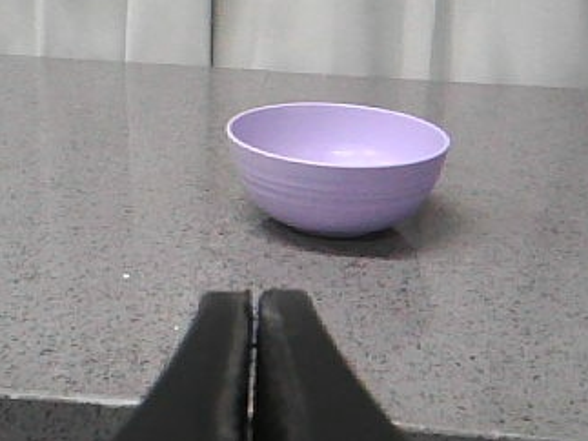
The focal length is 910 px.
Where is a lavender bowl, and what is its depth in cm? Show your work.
Position in the image: (328, 168)
Endpoints: (237, 169), (441, 169)
Apparent size = 441 − 237 = 204 px
Actual size ≈ 11.4 cm
Depth = focal length × actual size ÷ apparent size = 910 × 11.4 ÷ 204 = 50.9 cm
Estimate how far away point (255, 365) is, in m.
0.103
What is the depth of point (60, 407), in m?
0.368
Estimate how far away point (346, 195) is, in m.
0.489
